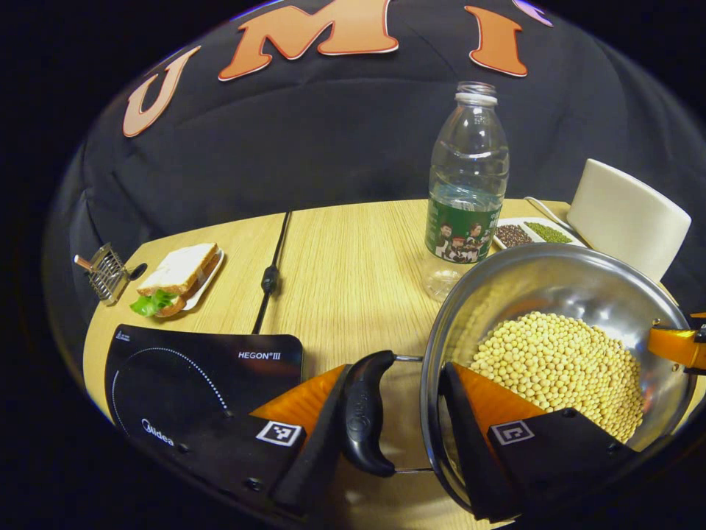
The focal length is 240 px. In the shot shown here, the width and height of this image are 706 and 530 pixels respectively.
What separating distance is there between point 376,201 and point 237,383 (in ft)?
1.508

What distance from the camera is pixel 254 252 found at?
1.154ft

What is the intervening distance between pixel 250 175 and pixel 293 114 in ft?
0.586

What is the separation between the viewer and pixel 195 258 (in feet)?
0.949

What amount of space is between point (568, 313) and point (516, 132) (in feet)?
1.351

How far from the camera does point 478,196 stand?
0.150 metres

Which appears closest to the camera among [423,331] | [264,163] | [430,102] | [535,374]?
[535,374]

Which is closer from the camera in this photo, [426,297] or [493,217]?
[493,217]

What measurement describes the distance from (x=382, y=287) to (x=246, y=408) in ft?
0.647

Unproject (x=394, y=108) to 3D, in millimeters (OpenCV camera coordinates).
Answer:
(60, -325, 336)

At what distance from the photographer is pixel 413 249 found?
0.317m

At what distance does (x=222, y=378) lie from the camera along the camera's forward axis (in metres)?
0.132

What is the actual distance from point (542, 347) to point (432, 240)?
0.153m

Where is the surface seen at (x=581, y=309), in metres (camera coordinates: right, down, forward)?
(0.228, 0.053, 0.150)

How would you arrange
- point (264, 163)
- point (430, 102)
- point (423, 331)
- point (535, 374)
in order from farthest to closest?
1. point (264, 163)
2. point (430, 102)
3. point (423, 331)
4. point (535, 374)

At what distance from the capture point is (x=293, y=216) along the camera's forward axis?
44.8 centimetres

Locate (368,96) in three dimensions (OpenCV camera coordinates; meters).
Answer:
(0.010, -0.345, 0.321)

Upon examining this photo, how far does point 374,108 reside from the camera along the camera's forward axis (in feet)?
1.118

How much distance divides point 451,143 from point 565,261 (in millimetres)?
156

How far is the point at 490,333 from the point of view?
6.72 inches

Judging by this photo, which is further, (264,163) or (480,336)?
(264,163)

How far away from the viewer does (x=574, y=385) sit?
3.96 inches

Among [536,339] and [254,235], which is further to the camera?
[254,235]
